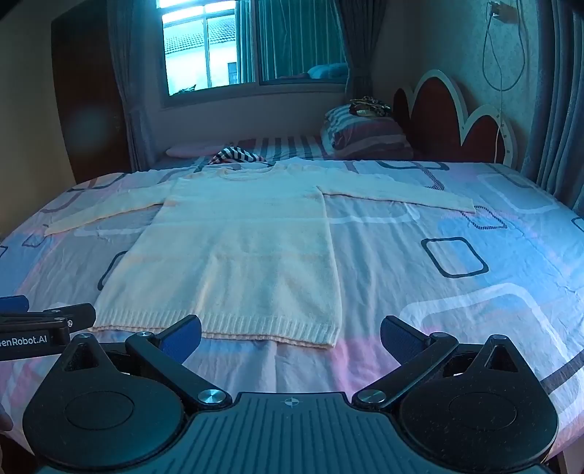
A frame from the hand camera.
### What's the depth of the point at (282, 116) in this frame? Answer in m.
2.054 meters

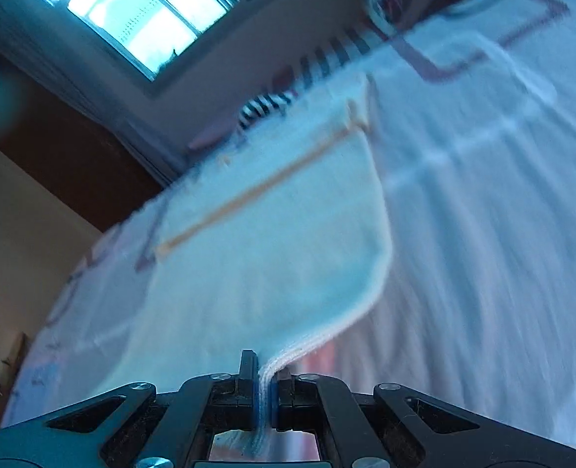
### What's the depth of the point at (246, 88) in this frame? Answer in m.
2.084 meters

